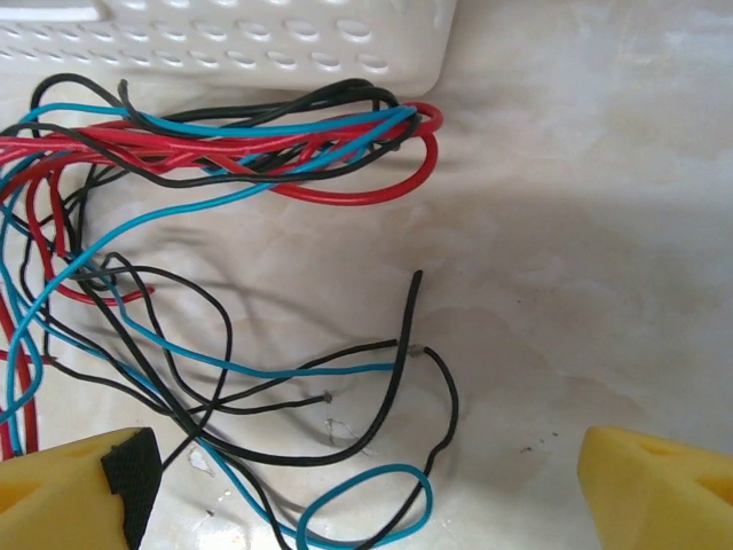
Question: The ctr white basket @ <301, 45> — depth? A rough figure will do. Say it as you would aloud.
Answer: Five inches

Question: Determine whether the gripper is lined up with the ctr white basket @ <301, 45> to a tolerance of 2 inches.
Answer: No

